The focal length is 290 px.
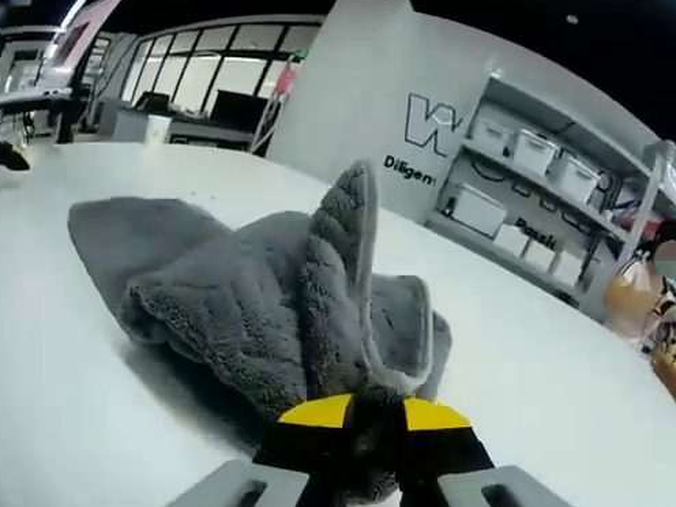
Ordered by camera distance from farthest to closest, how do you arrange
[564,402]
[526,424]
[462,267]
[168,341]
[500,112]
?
[500,112]
[462,267]
[564,402]
[526,424]
[168,341]

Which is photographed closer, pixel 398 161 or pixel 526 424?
pixel 526 424

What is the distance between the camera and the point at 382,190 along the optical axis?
258.7 centimetres

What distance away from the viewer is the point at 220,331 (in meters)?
0.116

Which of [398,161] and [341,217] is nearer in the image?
[341,217]

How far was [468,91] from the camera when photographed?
2104mm

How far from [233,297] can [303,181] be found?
75.8cm

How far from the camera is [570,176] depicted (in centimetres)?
141.7

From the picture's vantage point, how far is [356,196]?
13.9 centimetres

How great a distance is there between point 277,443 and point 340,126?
2795mm

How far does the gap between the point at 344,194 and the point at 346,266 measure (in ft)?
0.118

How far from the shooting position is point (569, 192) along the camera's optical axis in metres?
1.448

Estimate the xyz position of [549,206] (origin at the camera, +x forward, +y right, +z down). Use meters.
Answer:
(2.009, 1.840, -0.441)

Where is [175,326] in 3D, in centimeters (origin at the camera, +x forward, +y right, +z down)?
(11.6, -7.7, 3.3)

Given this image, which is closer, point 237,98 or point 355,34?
point 355,34

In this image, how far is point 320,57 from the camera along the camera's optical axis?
2.378 metres

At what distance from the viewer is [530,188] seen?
2057 millimetres

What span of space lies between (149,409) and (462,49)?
3.015 metres

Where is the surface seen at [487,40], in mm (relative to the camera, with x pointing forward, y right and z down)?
(1890, 1330, -2056)

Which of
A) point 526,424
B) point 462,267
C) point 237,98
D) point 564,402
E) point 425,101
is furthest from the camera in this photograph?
point 237,98

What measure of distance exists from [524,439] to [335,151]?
107.68 inches

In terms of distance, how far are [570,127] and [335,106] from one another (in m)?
2.076

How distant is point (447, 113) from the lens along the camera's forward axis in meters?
2.220
